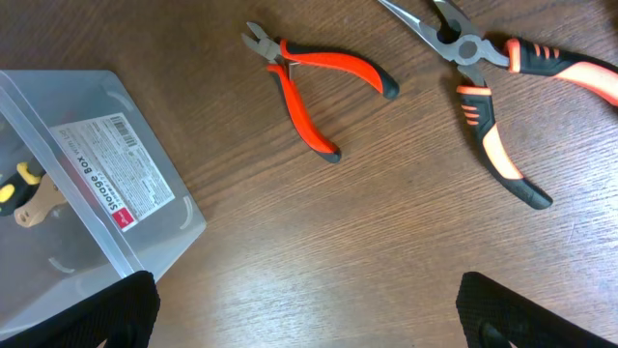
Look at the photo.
**The white label at [101, 145] needs to end up where the container at [127, 223] is; how far left/right, up/down and forward/back should it go by the camera's axes?
Options: right 2.4 centimeters, then up 5.5 centimeters, then back 0.8 centimeters | left 2.4 centimeters, then down 5.5 centimeters, then back 0.8 centimeters | left 2.4 centimeters, then up 5.5 centimeters, then back 0.8 centimeters | right 2.4 centimeters, then down 5.5 centimeters, then back 0.8 centimeters**
right 2.4 centimeters, then down 5.5 centimeters, then back 0.8 centimeters

**Is the white label narrow enough for the fingers, given they open to 10 centimeters?
Options: Yes | No**
Yes

